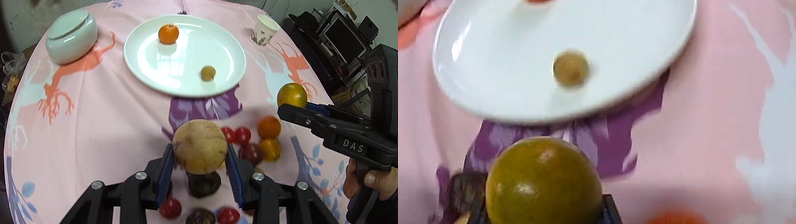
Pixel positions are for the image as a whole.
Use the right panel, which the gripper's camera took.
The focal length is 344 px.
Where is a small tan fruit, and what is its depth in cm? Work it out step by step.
Pixel: (571, 70)
Endpoints: (553, 70), (589, 70)
Size in pixels = 589 − 553 = 36 px
True size ≈ 2.9 cm
Depth = focal length × true size / size in pixels = 344 × 2.9 / 36 = 27.7 cm
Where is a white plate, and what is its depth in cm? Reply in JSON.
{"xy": [635, 22], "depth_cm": 29.7}
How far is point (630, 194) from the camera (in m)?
0.226
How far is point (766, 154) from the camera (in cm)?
20.3
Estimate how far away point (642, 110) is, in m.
0.255
